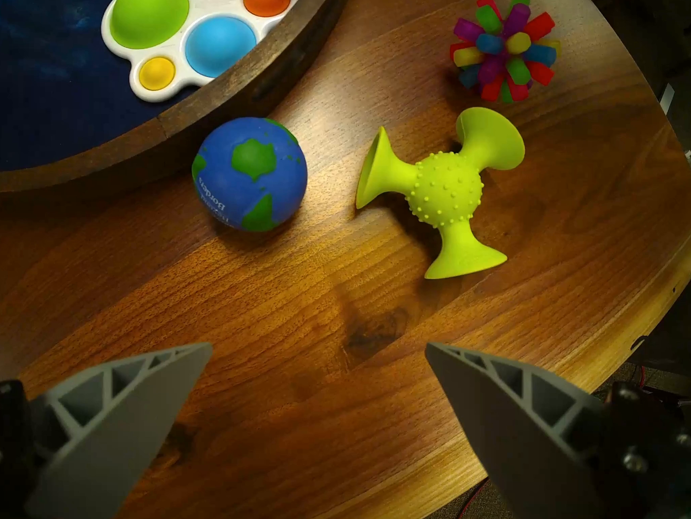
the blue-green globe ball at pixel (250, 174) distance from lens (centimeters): 16.2
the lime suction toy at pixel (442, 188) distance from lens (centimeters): 18.9
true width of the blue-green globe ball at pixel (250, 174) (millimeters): 60
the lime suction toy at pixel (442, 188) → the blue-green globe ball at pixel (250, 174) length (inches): 4.3
